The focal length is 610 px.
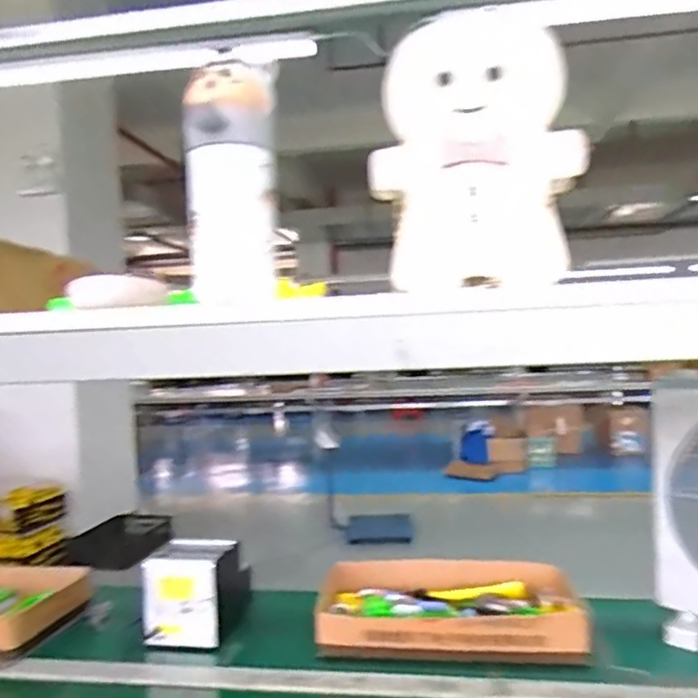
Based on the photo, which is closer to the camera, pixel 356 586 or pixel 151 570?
pixel 151 570

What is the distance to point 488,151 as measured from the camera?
0.454m

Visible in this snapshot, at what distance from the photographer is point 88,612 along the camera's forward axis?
42.59 inches

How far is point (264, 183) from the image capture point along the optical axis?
51.5 cm

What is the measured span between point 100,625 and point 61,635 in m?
0.064

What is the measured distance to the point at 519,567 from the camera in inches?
41.97

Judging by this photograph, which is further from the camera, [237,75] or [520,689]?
[520,689]

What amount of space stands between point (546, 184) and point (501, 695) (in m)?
0.725

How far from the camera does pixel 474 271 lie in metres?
0.459

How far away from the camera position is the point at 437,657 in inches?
35.82

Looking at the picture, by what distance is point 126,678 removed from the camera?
92.7 centimetres

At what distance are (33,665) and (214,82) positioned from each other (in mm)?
904

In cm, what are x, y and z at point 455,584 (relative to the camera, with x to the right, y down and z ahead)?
(18.8, 41.8, 107.8)

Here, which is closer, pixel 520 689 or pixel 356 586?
pixel 520 689

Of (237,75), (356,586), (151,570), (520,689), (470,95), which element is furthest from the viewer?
(356,586)

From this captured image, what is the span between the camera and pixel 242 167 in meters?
0.491

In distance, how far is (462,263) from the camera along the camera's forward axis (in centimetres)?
46.0

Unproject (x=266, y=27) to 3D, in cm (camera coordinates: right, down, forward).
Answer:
(-15.8, -61.5, 116.3)

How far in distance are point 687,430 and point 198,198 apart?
86.4 cm

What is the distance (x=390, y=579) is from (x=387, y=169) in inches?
32.70

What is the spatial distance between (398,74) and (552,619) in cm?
79.6

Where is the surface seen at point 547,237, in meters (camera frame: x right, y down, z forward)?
(0.151, -0.084, 0.462)

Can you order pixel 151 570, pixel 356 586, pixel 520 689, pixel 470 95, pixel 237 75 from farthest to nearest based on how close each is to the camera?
pixel 356 586 → pixel 151 570 → pixel 520 689 → pixel 237 75 → pixel 470 95
